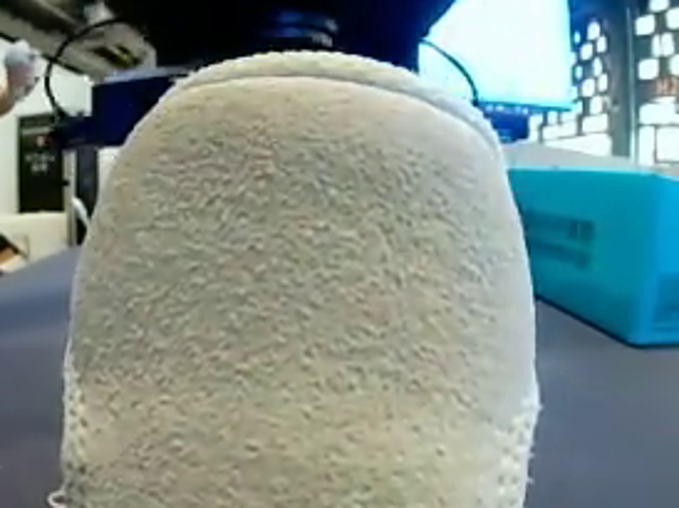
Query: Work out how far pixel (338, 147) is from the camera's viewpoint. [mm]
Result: 60
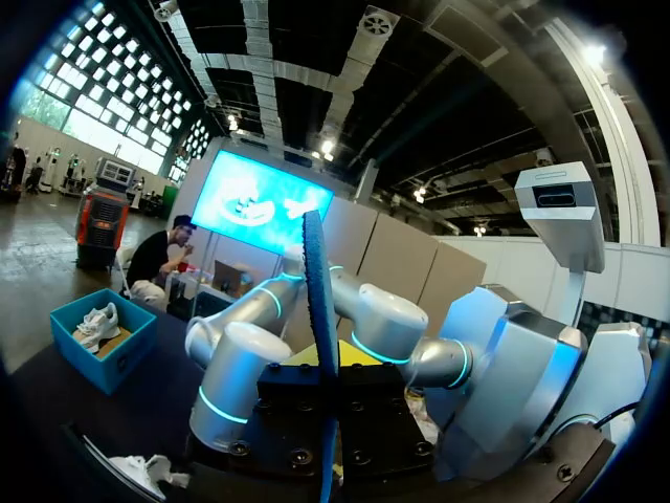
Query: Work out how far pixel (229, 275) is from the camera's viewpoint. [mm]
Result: 1687
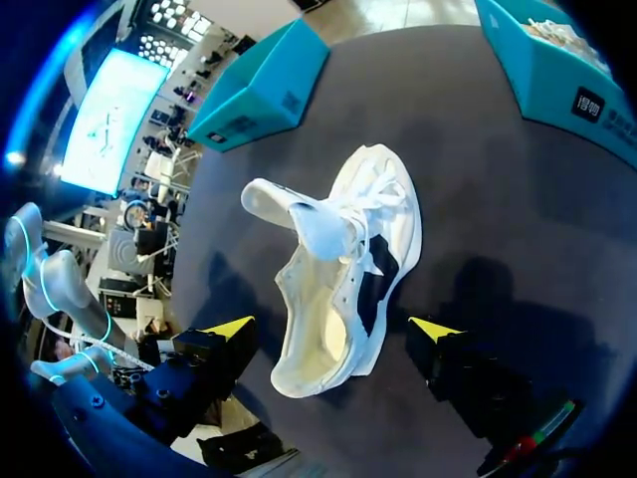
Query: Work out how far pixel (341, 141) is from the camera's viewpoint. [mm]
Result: 312
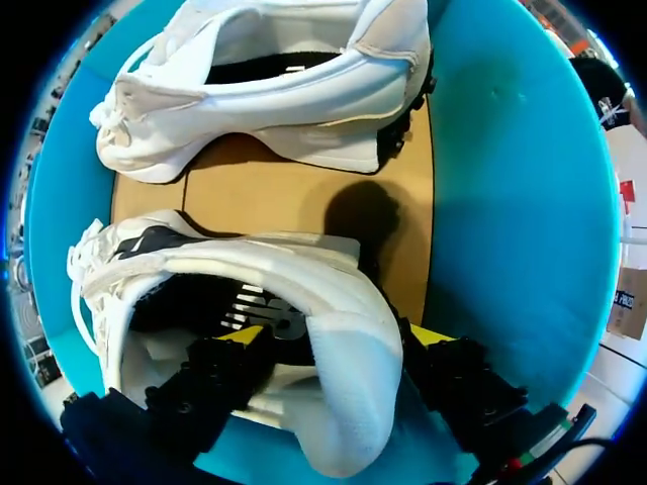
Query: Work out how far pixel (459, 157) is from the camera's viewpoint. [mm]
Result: 111
